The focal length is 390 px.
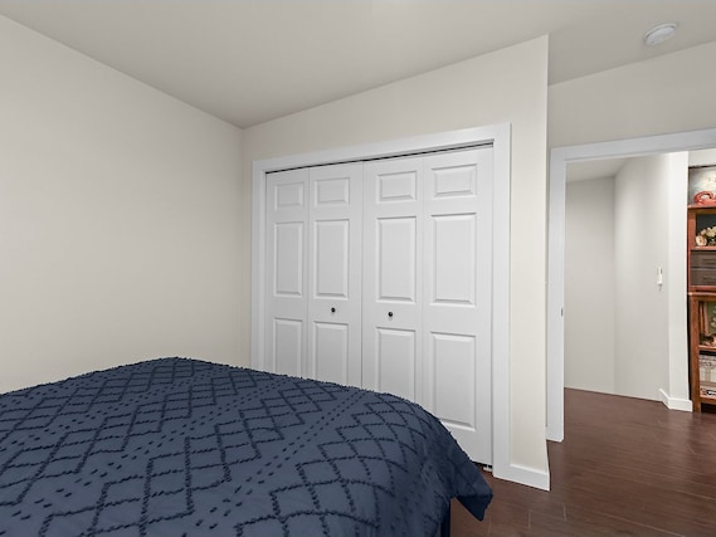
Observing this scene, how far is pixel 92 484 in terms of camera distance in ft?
3.03

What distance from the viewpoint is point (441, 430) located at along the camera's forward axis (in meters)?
1.59

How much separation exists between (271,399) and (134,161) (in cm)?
200

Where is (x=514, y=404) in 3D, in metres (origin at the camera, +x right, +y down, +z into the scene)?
(0.93, 0.82, 2.36)

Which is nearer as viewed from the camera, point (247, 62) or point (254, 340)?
point (247, 62)

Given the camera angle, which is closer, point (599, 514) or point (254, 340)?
point (599, 514)

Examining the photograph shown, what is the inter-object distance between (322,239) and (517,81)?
1700 mm

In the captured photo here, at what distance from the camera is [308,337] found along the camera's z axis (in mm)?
3165

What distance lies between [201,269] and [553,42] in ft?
9.49

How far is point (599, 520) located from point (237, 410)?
1884mm

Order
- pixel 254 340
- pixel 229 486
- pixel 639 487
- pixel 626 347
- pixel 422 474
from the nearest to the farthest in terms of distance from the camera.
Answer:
pixel 229 486 → pixel 422 474 → pixel 639 487 → pixel 254 340 → pixel 626 347

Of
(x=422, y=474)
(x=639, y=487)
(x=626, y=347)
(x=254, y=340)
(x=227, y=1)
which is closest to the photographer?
(x=422, y=474)

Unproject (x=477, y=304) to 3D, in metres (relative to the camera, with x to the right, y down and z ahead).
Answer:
(0.76, 0.23, 2.50)

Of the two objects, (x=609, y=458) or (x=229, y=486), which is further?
(x=609, y=458)

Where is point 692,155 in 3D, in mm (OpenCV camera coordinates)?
(3184, -1081, 3815)

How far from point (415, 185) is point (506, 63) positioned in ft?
2.92

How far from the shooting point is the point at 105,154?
7.84 ft

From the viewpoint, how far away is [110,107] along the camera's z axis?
2.42 metres

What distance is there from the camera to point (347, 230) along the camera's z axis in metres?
2.99

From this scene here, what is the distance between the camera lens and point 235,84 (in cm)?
272

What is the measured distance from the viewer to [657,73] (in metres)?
2.63

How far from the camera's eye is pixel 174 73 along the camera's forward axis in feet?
8.33

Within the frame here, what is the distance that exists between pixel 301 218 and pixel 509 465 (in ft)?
7.50
